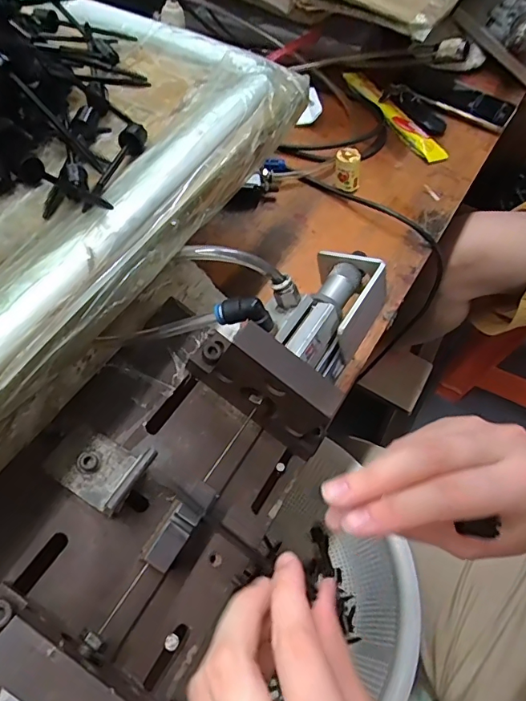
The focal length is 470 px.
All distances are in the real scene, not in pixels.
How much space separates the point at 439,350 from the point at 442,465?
964 mm

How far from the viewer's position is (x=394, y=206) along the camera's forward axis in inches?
20.85

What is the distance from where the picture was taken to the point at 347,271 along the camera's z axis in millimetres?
350

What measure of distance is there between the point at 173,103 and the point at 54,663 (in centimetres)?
34.0

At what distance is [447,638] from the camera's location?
1.438 ft

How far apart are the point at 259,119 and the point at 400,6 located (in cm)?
34.3

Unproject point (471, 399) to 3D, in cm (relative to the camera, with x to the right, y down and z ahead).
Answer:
(53.5, 12.6, 119.8)

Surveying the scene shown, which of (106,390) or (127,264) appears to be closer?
(127,264)

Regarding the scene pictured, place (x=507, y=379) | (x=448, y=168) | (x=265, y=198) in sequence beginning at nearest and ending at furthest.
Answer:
(x=265, y=198)
(x=448, y=168)
(x=507, y=379)

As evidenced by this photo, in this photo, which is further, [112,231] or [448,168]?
[448,168]

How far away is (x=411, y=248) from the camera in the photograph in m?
0.476

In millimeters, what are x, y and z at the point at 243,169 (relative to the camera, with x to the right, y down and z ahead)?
(-13, -124, 320)

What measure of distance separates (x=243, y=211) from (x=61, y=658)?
408mm

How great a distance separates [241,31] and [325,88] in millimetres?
148

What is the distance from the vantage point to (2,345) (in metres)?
0.204

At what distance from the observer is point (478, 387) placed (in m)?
1.151

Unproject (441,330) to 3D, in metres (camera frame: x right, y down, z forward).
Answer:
(0.299, -0.033, 0.784)

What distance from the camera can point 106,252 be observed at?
0.791 ft

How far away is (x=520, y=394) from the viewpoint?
1.122m

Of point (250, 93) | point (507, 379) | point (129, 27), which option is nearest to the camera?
point (250, 93)

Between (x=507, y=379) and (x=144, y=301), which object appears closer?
(x=144, y=301)

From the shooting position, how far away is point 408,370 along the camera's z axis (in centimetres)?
109.2

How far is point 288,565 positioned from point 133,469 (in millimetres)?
89
